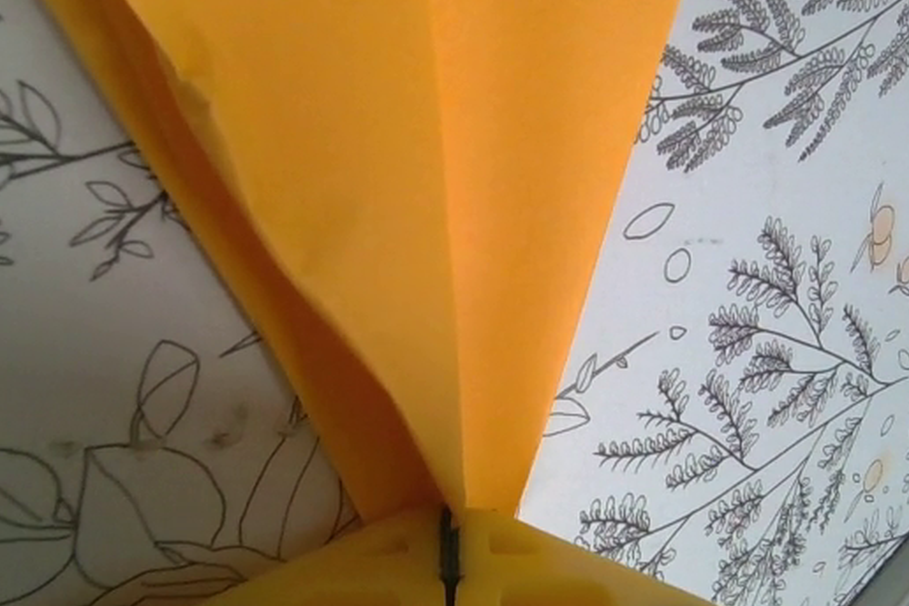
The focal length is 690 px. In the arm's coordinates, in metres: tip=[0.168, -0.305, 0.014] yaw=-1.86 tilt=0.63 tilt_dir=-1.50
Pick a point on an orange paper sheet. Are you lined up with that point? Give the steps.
Orange paper sheet: pixel (377, 74)
Going straight down, the gripper lands at: (437, 533)
Error right in the image ≈ -0.009 m
Error up in the image ≈ 0.061 m
Image right, in the arm's axes = (cos(yaw), sin(yaw)) = (cos(-1.86), sin(-1.86)) = (-0.285, -0.958)
Image up, in the arm's axes = (-sin(yaw), cos(yaw)) = (0.958, -0.285)
Move = error right · image right + error up · image up = -0.009 · (-0.285, -0.958) + 0.061 · (0.958, -0.285) = (0.061, -0.009) m
New position = tip + move = (0.168, -0.305) + (0.061, -0.009) = (0.229, -0.314) m
Length of the move = √(0.061² + (-0.009)²) = 0.062 m
Lined up (within 0.02 m)? 0.062 ≥ 0.02, so no
